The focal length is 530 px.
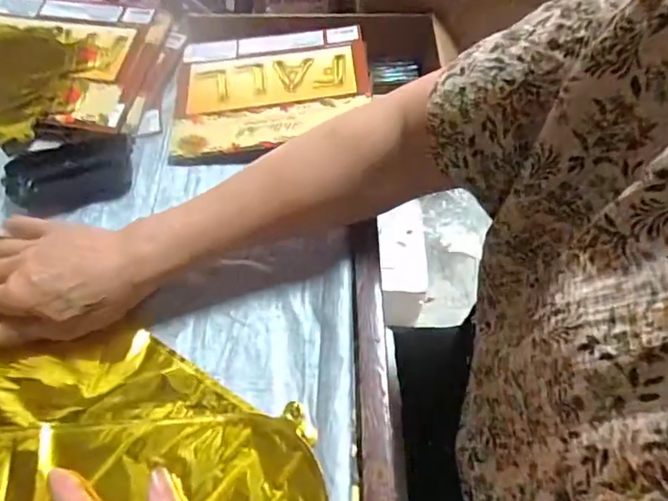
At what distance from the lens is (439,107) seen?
0.333m

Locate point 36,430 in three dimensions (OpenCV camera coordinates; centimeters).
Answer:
(-20.5, 12.3, 36.0)

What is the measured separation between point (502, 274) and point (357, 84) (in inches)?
9.49

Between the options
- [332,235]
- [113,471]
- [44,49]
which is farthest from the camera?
[44,49]

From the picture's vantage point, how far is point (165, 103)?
0.519 metres

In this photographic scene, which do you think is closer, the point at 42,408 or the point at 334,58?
the point at 42,408

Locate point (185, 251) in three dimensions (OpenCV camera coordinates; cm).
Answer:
(-10.3, 0.0, 36.0)

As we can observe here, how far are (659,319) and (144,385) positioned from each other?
0.315 meters

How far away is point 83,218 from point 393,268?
704 millimetres

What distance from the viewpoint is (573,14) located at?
267mm

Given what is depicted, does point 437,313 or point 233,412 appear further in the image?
point 437,313

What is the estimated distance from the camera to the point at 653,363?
0.223 m

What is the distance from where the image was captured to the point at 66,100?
0.496 metres

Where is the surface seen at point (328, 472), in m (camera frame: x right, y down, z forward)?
(-0.004, 0.140, 0.348)

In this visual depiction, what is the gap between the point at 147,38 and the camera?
535mm

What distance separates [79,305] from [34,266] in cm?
4.5

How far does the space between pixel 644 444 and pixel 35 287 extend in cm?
36.0

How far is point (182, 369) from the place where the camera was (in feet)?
1.263

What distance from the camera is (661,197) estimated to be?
23.5 cm

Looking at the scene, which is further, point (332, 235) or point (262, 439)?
point (332, 235)

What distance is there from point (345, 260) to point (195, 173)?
0.172 metres

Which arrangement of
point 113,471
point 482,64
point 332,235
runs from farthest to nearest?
1. point 332,235
2. point 113,471
3. point 482,64

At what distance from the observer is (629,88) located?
25.2 cm
